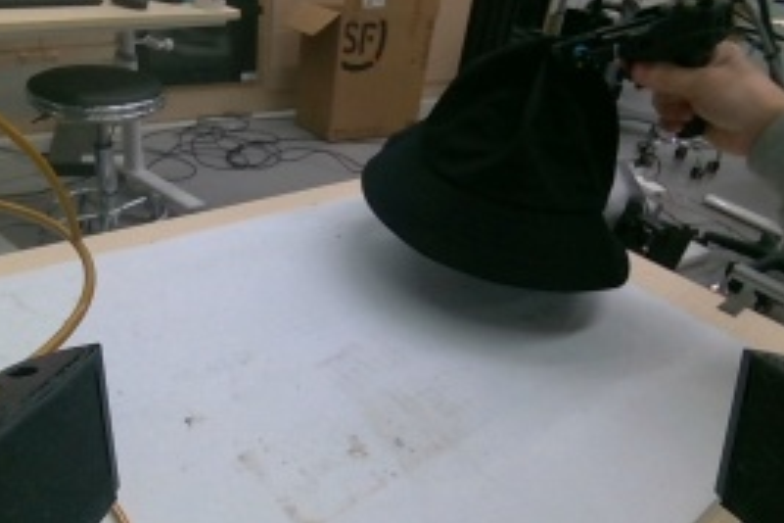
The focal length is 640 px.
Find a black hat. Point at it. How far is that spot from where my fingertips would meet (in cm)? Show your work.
Where the fingertips would meet: pixel (407, 380), depth ~ 11.4 cm
Black hat: pixel (483, 183), depth ~ 56.7 cm
Forward = object depth - fingertip depth = 56.7 - 11.4 = 45.3 cm
Right of the fingertips ~ 10.6 cm
Down from the fingertips ~ -14.5 cm
Total distance = sqrt(forward**2 + right**2 + down**2) = sqrt(45.3**2 + 10.6**2 + (-14.5)**2) = 48.7 cm
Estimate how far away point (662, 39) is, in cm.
50.9
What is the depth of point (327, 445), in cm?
43.7
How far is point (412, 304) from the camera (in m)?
0.599
